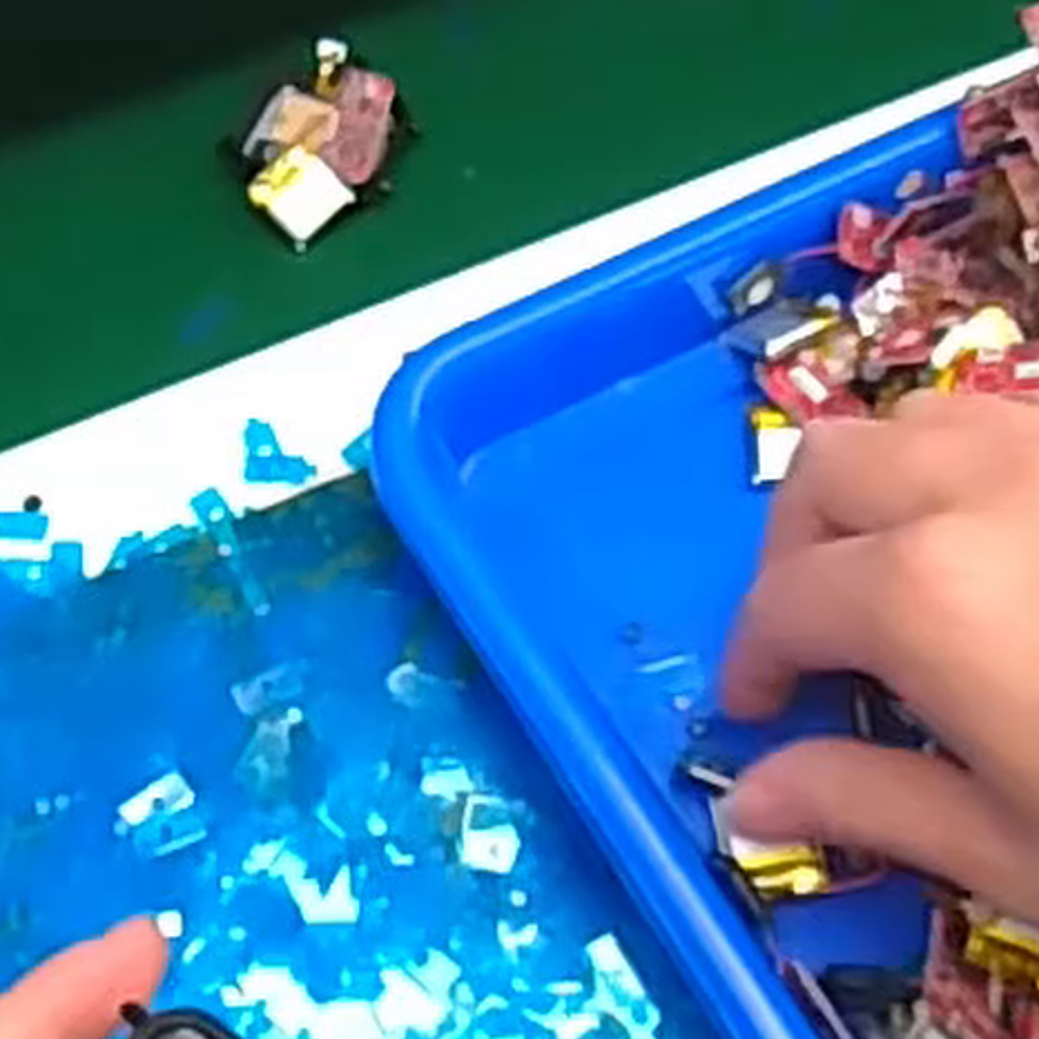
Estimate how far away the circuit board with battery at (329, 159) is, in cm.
44.6
